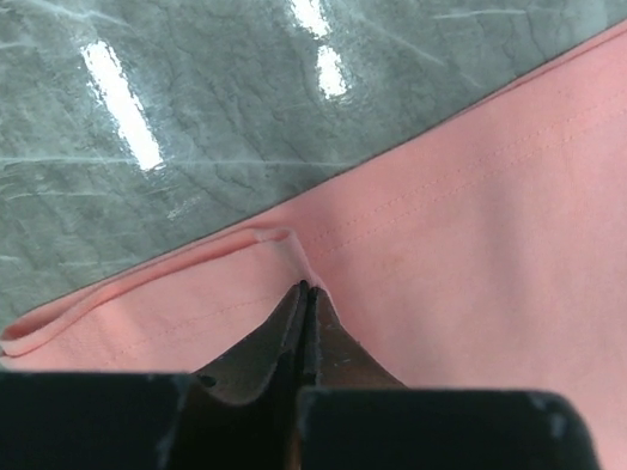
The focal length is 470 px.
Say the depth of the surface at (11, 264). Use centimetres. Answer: 16.8 centimetres.
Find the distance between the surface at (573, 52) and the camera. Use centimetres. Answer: 15.8 centimetres.
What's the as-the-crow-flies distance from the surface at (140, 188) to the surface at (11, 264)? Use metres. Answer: 0.055 metres.
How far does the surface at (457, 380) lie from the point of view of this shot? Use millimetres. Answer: 200 millimetres.
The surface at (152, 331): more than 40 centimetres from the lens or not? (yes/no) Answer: No.
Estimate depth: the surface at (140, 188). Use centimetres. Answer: 16.3 centimetres.
